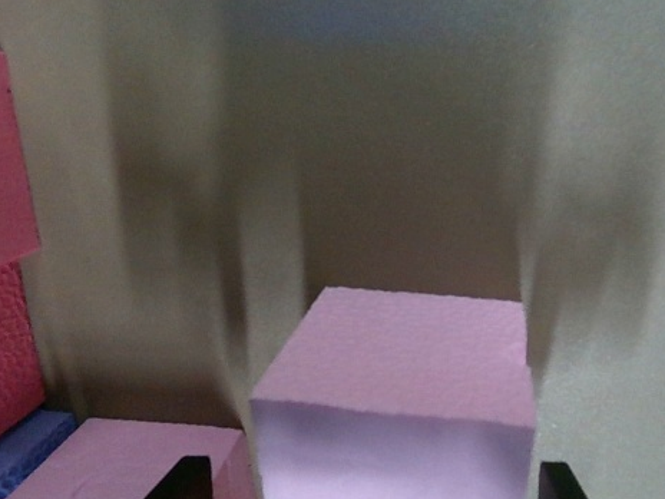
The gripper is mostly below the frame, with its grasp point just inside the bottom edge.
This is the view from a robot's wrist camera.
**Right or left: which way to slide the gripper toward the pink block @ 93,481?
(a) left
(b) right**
(a) left

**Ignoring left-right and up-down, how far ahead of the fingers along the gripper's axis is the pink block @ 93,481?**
7 millimeters

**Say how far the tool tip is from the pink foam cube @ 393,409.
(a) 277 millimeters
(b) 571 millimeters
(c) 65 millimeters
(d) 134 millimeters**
(c) 65 millimeters

